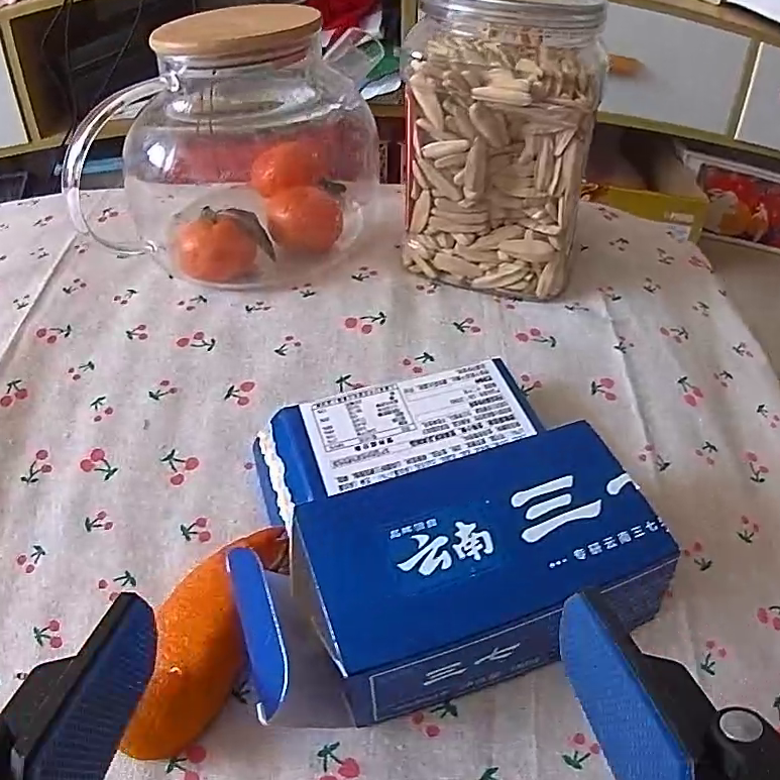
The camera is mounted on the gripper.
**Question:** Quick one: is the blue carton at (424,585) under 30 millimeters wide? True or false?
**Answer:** false

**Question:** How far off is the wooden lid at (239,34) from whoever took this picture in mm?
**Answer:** about 228 millimeters

